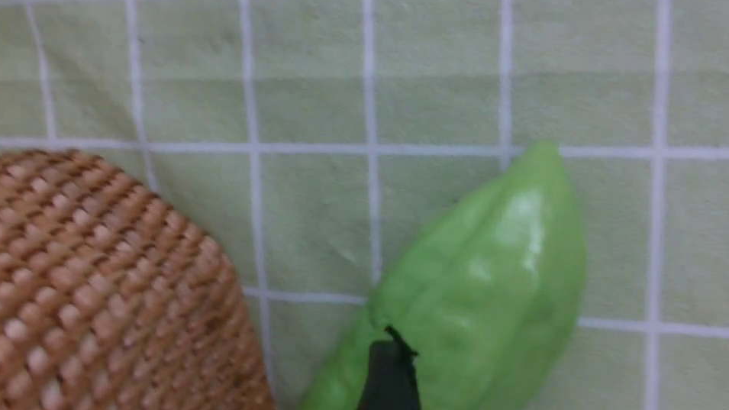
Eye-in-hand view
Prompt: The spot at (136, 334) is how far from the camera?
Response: 170 mm

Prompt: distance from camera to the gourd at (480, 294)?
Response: 170 mm

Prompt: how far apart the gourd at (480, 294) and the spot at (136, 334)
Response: 86 mm

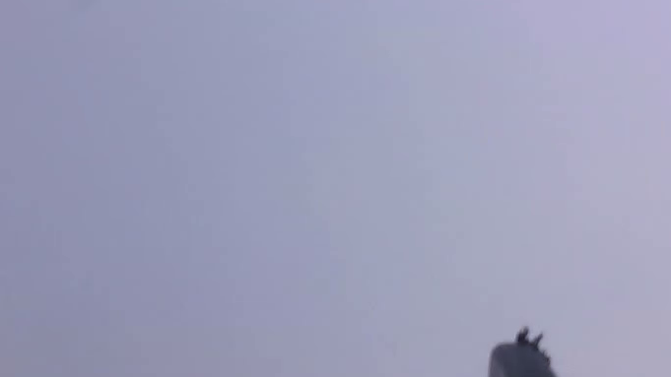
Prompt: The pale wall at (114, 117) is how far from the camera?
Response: 525 mm

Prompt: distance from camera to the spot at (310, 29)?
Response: 510 mm

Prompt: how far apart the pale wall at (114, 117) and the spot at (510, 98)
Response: 232 mm

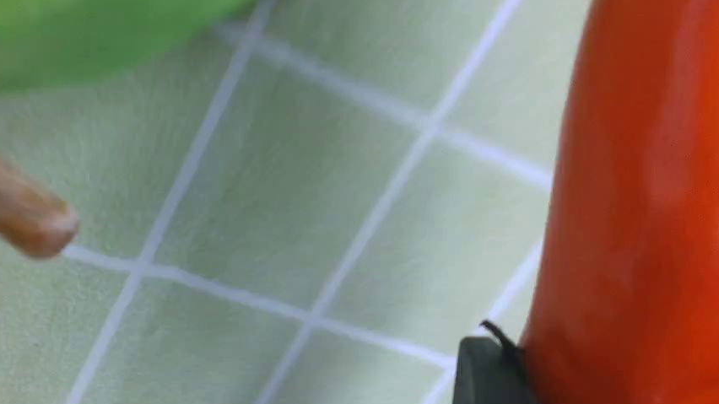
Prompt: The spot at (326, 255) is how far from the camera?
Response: 153 mm

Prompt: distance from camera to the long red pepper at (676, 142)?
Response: 77 mm

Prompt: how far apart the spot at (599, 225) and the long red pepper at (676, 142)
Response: 12 mm

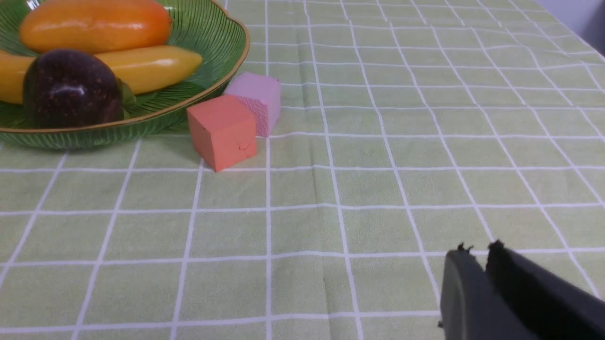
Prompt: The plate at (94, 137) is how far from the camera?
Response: 286 mm

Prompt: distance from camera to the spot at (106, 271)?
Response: 244 mm

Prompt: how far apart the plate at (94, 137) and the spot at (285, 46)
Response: 230 mm

